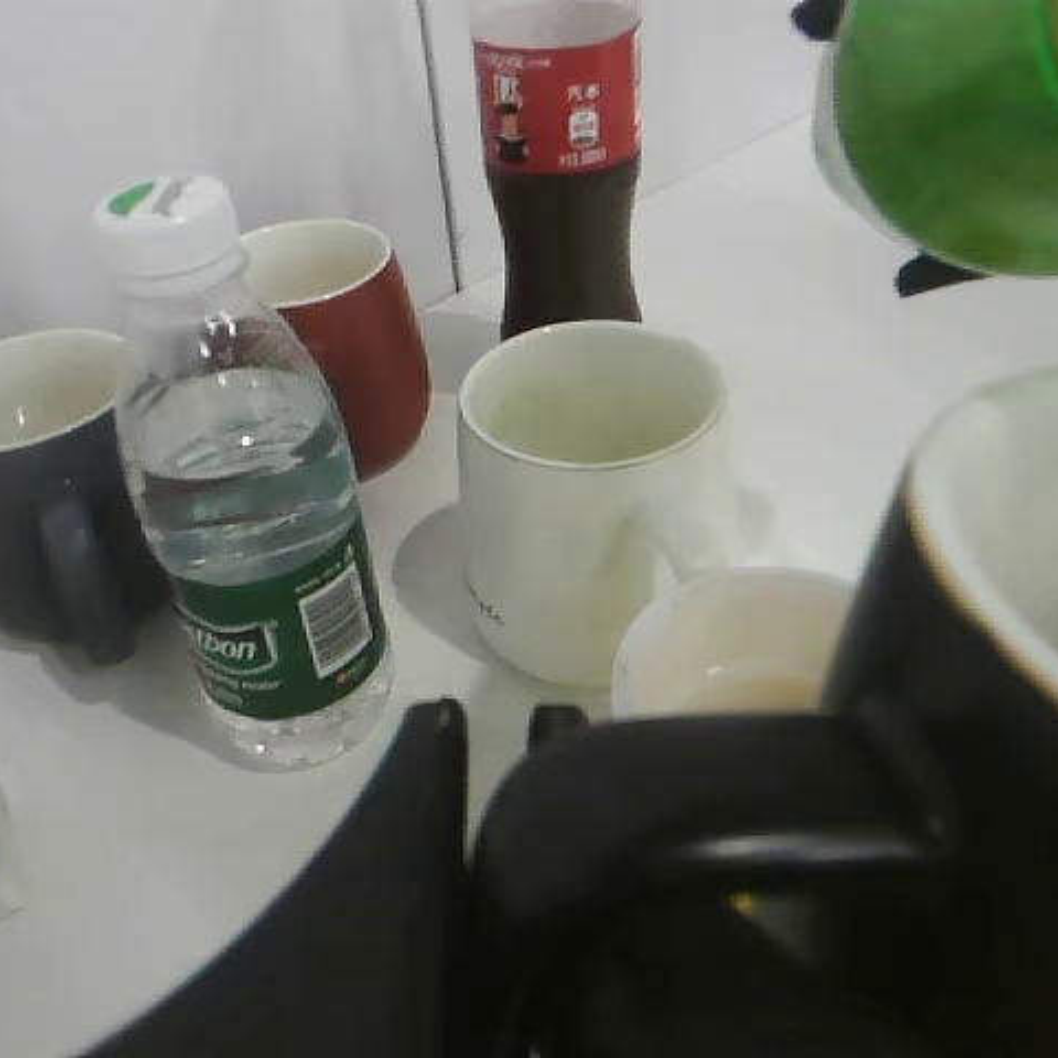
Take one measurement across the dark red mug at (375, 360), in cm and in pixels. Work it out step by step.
True span ≈ 10.6 cm
Edge pixels: (296, 221), (418, 436)
Span in the image = √((418 - 296)² + (436 - 221)²) = 247 px
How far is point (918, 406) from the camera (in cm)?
44.8
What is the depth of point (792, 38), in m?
0.692
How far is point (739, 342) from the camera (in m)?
0.506
